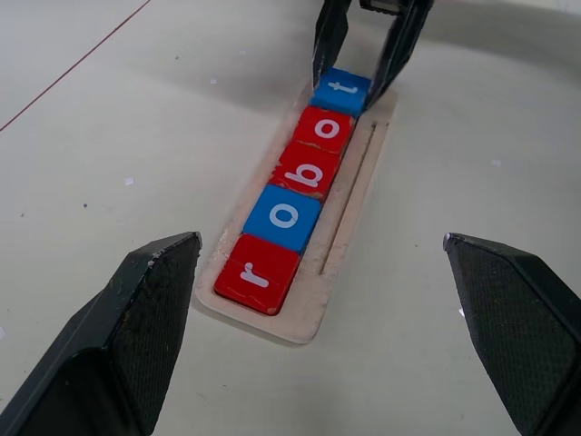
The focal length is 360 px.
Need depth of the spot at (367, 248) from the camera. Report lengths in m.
Roughly 0.182m.

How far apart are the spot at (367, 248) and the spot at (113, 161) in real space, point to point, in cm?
Roughly 15.3cm.

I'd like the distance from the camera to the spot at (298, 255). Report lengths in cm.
Roughly 17.2cm.

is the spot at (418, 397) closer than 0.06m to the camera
No.

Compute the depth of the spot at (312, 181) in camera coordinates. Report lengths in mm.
Roughly 192mm.

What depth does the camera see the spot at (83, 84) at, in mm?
Roughly 241mm.

